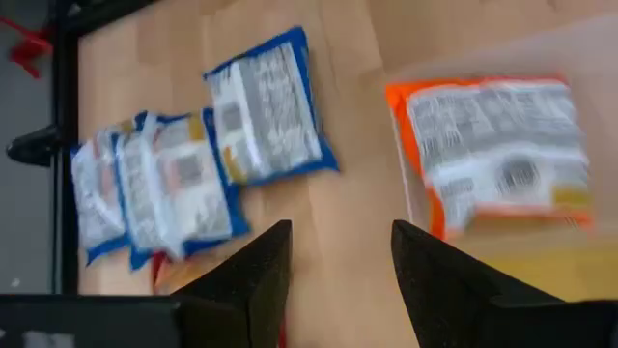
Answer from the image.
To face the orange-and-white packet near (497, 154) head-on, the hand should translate 4.1 inches right and 0.2 inches up.
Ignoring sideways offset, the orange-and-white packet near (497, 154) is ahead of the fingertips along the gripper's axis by 3.4 inches.
